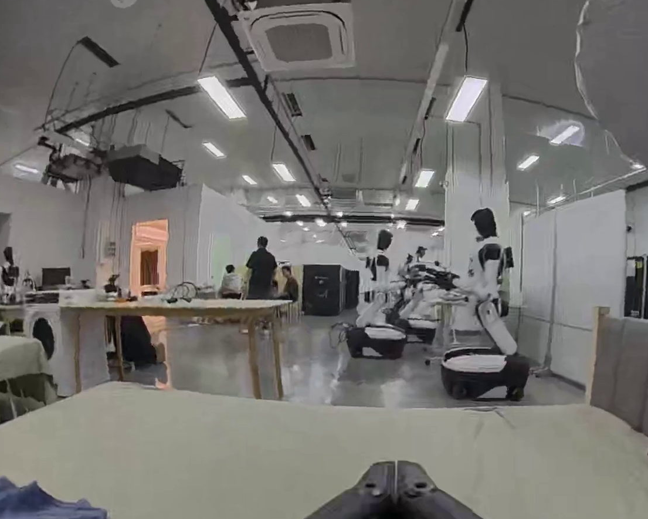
Tell me how far into the scene the point at (x=558, y=285) sits, measured from the camera. Use feet. Roughly is fine. 9
Okay, the point at (x=263, y=79) versus the point at (x=641, y=272): which one's closer to the camera? point at (x=641, y=272)
Depth estimate for the point at (x=279, y=125), please. Use feet. Roughly is fine. 18
Checking: how far is the point at (x=622, y=292) from my camera right now? Use feet. Roughly is fine. 6
